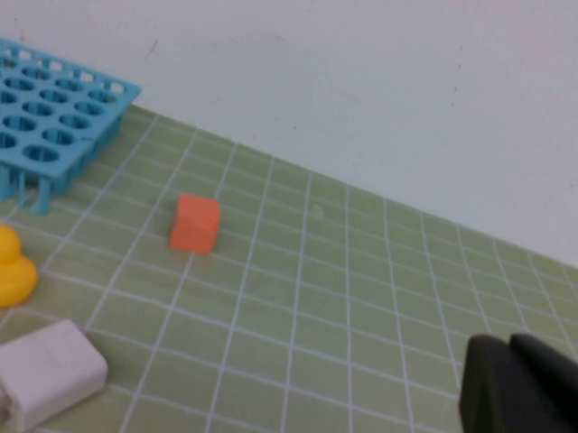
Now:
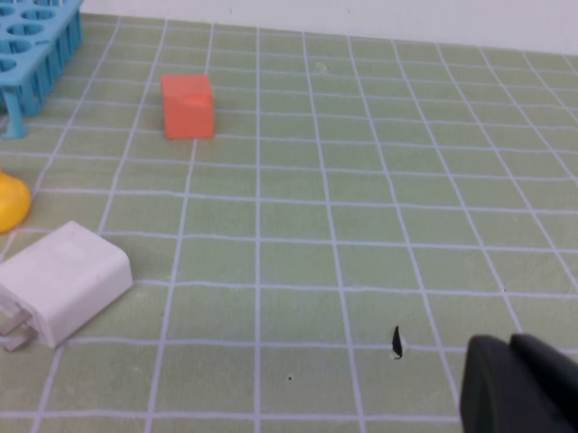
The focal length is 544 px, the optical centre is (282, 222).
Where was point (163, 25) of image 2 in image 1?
[193, 133]
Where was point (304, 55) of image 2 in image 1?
[307, 193]
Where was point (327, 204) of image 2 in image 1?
[290, 347]
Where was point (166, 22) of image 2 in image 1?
[196, 131]
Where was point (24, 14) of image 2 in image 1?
[77, 105]
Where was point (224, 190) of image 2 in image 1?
[205, 311]
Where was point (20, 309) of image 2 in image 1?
[4, 394]
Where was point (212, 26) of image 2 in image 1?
[235, 145]
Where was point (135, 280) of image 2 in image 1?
[106, 384]
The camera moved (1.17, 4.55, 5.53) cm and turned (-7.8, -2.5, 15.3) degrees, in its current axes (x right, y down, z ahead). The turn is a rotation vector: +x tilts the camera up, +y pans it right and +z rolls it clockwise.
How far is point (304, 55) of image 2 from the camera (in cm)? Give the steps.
In image 1: (307, 193)
Lens distortion: small
With the camera's turn undone = (307, 193) rotated by (7.8, 2.5, -15.3) degrees = (313, 109)
Disparity in y = 109 − 55 = 54 px
Pixels from centre = 109 − 222 = -113 px
Depth = (focal length × move down − pixels from centre × move ahead) ÷ disparity = (544 × 4.55 − (-113) × 5.53) ÷ 54 = (2475.2 − (-624.89)) ÷ 54 = 3100.09 ÷ 54 = 57.4 cm
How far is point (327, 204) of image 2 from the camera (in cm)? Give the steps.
In image 1: (290, 347)
Lens distortion: small
With the camera's turn undone = (290, 347) rotated by (7.8, 2.5, -15.3) degrees = (336, 263)
Disparity in y = 263 − 204 = 59 px
Pixels from centre = 263 − 222 = 41 px
Depth = (focal length × move down − pixels from centre × move ahead) ÷ disparity = (544 × 4.55 − 41 × 5.53) ÷ 59 = (2475.2 − 226.73) ÷ 59 = 2248.47 ÷ 59 = 38.1 cm
